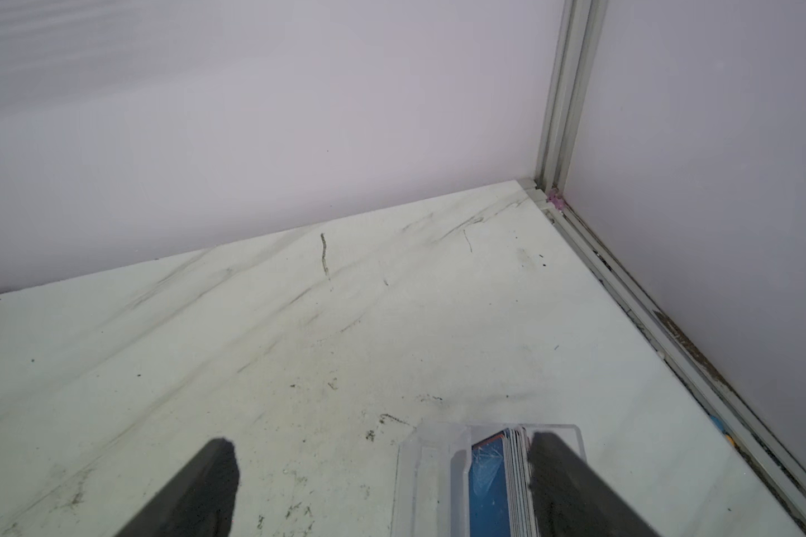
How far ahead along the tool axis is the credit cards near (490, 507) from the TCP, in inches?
2.8 in

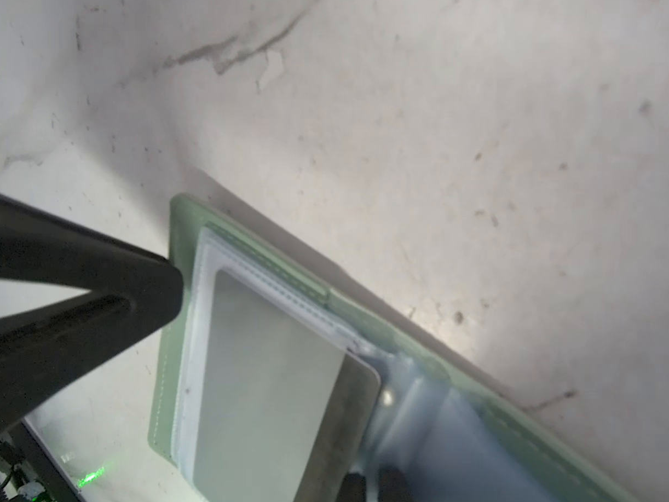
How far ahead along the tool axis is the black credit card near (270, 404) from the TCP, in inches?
1.0 in

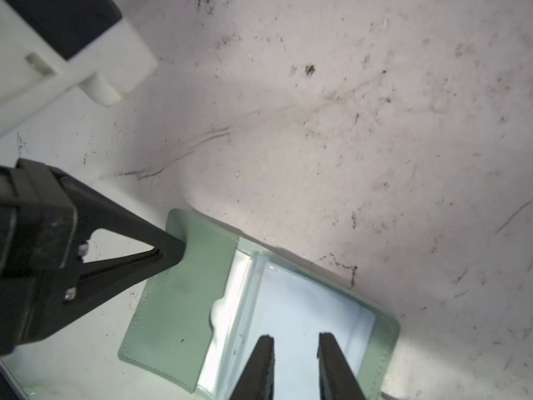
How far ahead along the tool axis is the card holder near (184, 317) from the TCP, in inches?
2.2 in

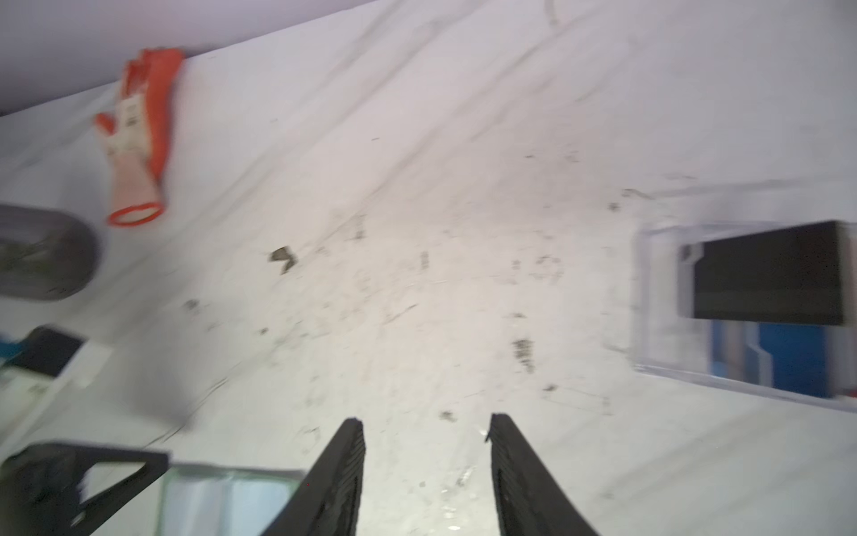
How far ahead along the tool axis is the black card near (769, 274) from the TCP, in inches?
4.0 in

